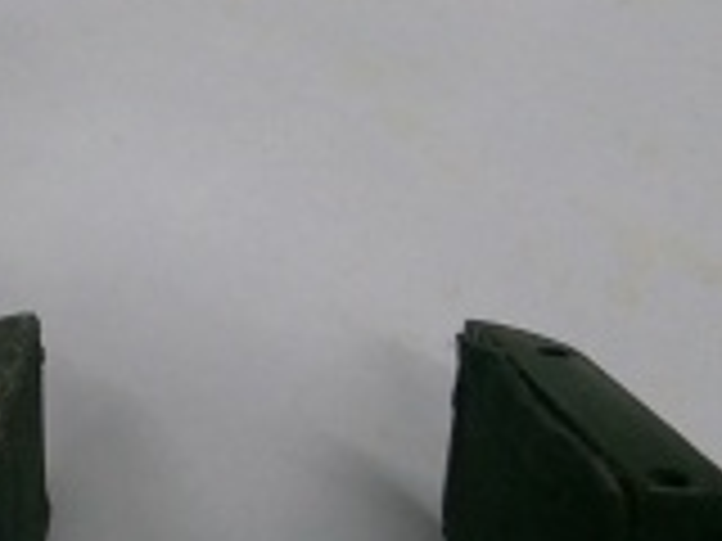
distance camera the spot at pixel [119, 101]
[A] 69 mm
[B] 589 mm
[C] 288 mm
[D] 141 mm
D
How far off is the spot at pixel [620, 525] from the spot at pixel [92, 132]?
[A] 58 mm
[B] 93 mm
[C] 151 mm
[D] 36 mm
B
How far is the spot at pixel [593, 128] from where the picture was taken?
[A] 102 mm
[B] 243 mm
[C] 157 mm
C
Estimate how far from the lens the spot at pixel [65, 484] is.
[A] 192 mm
[B] 50 mm
[C] 376 mm
[D] 98 mm
D
Does the spot at pixel [661, 191] appear deeper in the image than the spot at pixel [620, 525]?
[A] No
[B] Yes
B
In this picture, how far from the camera is the spot at pixel [92, 132]?
[A] 81 mm
[B] 136 mm
[C] 48 mm
[D] 229 mm
B
Where along the depth axis is the spot at pixel [408, 259], counting from the camera?
[A] 241 mm
[B] 126 mm
B
